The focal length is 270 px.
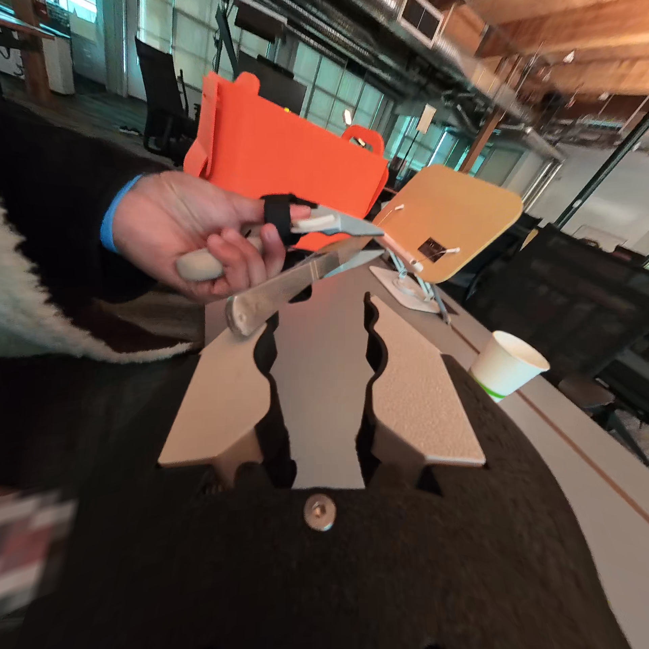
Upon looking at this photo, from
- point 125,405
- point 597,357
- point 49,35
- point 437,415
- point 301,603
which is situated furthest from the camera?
point 49,35

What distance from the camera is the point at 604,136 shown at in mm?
4684

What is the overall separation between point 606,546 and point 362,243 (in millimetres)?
462

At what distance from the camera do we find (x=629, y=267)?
82.1 cm

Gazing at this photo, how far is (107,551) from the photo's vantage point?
0.157ft

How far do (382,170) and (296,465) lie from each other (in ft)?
2.287

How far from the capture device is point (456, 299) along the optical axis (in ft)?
5.321

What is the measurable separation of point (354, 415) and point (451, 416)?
287 mm

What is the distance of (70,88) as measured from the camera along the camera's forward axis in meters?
4.484

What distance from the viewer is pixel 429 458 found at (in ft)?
0.204

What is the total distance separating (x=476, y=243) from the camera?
0.557 meters

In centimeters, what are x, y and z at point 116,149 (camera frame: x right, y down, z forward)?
(-15.3, -12.8, 20.0)

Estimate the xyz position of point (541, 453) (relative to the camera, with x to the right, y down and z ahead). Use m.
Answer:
(0.339, 0.201, 0.426)

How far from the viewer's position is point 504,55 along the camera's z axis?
4.479 m

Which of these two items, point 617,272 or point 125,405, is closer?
point 125,405

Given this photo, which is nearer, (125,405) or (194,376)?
(194,376)

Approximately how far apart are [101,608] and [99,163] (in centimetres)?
24.1
